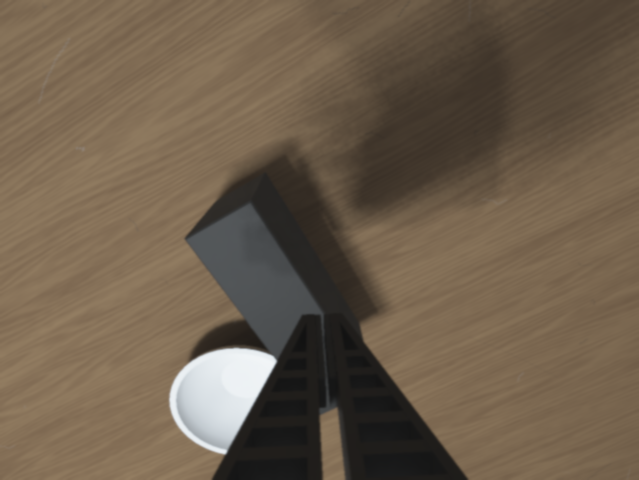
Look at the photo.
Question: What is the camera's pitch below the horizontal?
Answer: 69 deg

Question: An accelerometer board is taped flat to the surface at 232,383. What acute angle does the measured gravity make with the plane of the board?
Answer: 90 deg

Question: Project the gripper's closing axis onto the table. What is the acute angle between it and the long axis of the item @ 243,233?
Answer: 62 deg

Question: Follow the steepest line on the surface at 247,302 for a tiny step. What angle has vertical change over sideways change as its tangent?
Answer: 0 deg

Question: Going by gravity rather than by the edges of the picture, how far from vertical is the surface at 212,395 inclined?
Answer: 54 deg

